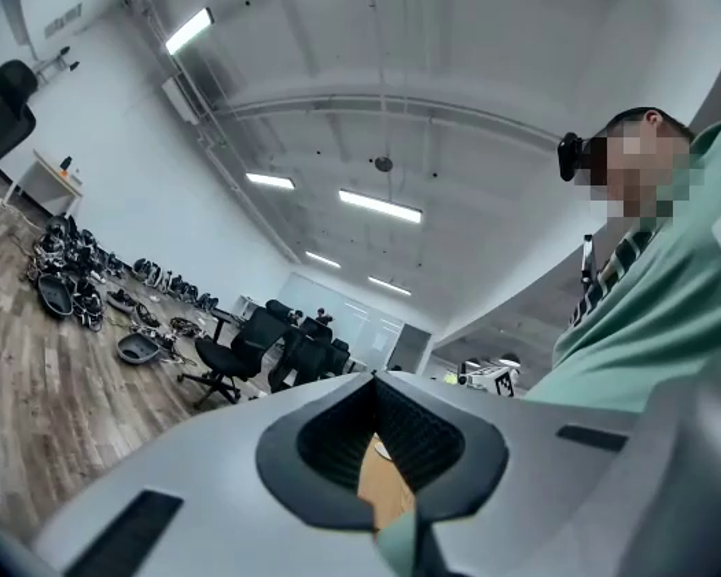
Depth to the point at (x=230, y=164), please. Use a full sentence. As far as I can tell, the point at (x=230, y=164) is 349 centimetres from the camera.
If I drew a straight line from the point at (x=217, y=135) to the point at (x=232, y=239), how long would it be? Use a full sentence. Taking depth into account, the point at (x=217, y=135) and the point at (x=232, y=239) are 261 centimetres apart.
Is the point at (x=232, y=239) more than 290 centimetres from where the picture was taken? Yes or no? Yes.
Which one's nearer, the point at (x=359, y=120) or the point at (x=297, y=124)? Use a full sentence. Measured from the camera, the closer of the point at (x=359, y=120) and the point at (x=297, y=124) is the point at (x=359, y=120).
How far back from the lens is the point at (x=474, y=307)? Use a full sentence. From the lens, the point at (x=474, y=307) is about 324 centimetres away.
